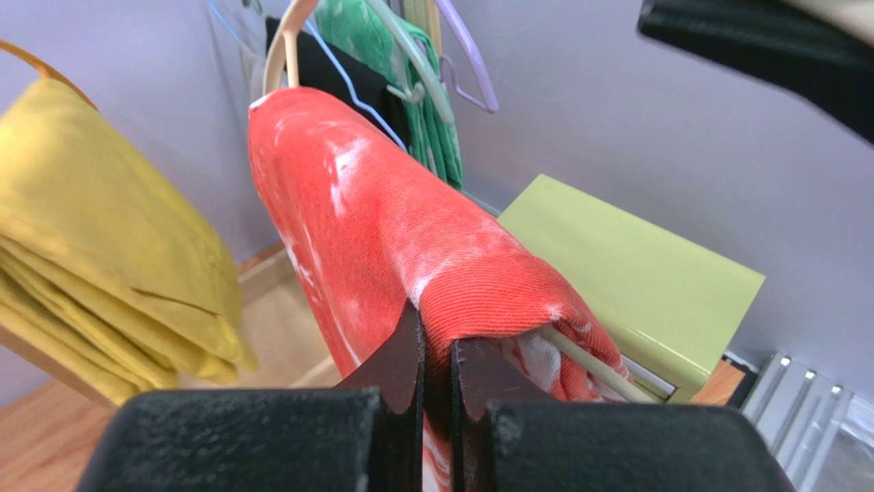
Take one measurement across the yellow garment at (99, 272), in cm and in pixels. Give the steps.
True span ≈ 19.0 cm
Opposite edges: (31, 343), (177, 192)
Apparent span = √((177 - 31)² + (343 - 192)²) = 210 px
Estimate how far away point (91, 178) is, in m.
0.366
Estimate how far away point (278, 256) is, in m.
0.726
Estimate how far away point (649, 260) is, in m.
0.494
